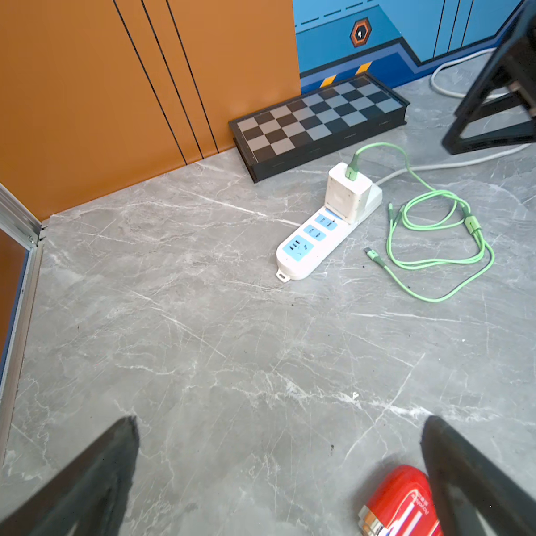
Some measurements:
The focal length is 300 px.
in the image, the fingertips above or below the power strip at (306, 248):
Below.
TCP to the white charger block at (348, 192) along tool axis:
0.320 m.
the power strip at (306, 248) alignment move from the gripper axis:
0.034 m right, 0.080 m down.
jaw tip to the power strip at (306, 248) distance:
0.322 m.
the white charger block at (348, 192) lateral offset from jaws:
0.086 m right.
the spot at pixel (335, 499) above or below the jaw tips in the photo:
Below.
